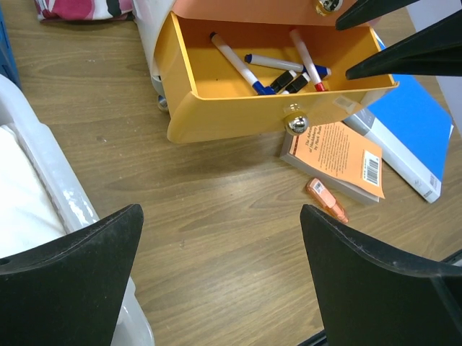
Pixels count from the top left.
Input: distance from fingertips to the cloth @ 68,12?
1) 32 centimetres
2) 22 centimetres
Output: 1
